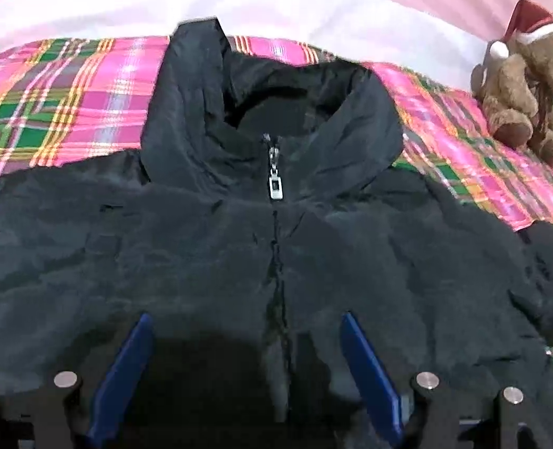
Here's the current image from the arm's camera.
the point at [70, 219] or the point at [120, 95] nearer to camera point at [70, 219]
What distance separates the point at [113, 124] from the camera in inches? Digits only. 13
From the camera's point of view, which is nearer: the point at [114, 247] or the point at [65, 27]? point at [114, 247]
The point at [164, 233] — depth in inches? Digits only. 8
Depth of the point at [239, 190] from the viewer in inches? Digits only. 10
